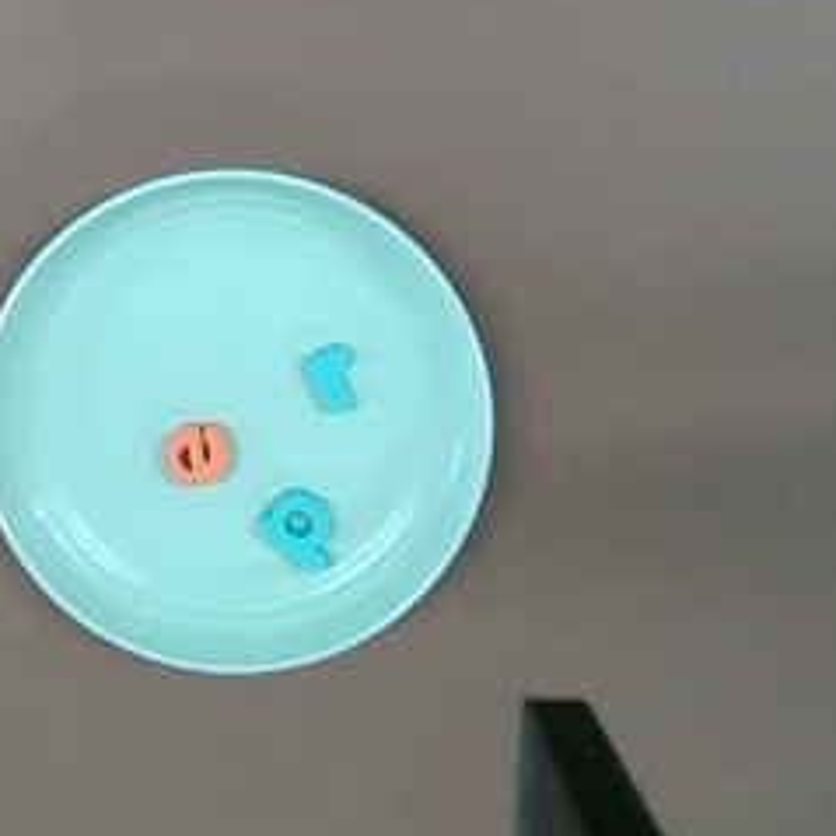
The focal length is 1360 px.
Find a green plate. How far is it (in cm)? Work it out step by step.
Pixel: (110, 355)
Opposite edges: (236, 169), (236, 673)
Size in the image = 673 - 169 = 504 px
Real size ≈ 20.1 cm
Distance from the camera = focal length × real size / size in the image = 1360 × 20.1 / 504 = 54.2 cm
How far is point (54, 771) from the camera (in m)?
0.569
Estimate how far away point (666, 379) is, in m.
0.536
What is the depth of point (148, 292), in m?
0.536
